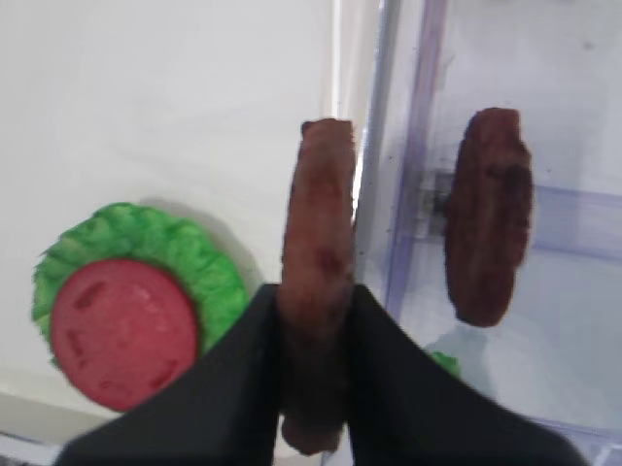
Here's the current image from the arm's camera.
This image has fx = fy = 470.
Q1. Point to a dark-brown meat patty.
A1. (318, 244)

